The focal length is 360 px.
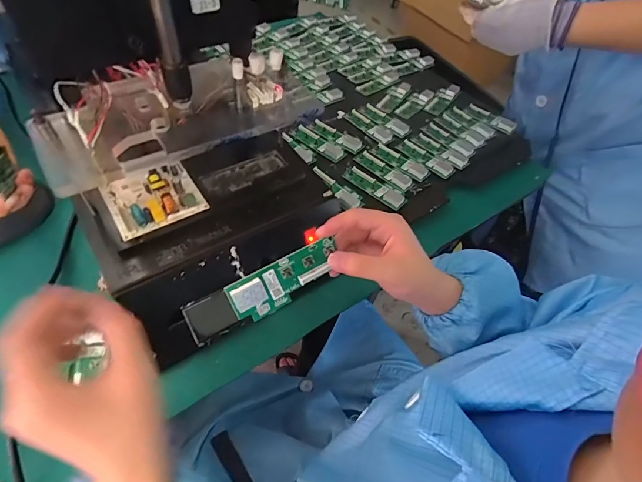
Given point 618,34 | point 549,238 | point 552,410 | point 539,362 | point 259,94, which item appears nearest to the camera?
point 552,410

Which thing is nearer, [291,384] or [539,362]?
[539,362]

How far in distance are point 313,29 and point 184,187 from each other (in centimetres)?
61.3

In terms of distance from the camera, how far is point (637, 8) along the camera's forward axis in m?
0.468

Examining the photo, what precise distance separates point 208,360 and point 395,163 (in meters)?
0.395

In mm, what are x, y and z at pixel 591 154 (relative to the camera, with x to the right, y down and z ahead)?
(473, -152, 638)

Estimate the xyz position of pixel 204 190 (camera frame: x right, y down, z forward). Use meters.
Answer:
(-0.132, -0.057, 0.412)

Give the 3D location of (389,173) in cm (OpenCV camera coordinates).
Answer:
(10.6, -10.5, 56.3)

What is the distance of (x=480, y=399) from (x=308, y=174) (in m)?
0.304

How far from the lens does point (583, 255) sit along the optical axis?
74.0 cm

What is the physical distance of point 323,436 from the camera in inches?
19.90

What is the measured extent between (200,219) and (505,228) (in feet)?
2.360

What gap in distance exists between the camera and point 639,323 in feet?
0.679

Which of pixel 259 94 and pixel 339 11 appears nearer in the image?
pixel 259 94

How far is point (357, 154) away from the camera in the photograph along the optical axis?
0.587 meters

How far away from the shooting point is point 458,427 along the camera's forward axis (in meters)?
0.204

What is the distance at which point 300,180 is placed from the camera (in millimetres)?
438

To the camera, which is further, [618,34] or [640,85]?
[640,85]

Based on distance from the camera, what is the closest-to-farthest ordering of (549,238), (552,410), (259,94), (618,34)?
1. (552,410)
2. (259,94)
3. (618,34)
4. (549,238)

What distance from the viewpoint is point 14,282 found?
0.409 metres

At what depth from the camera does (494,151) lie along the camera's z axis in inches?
24.64

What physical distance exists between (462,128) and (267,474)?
0.626m

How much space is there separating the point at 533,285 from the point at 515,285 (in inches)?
21.59
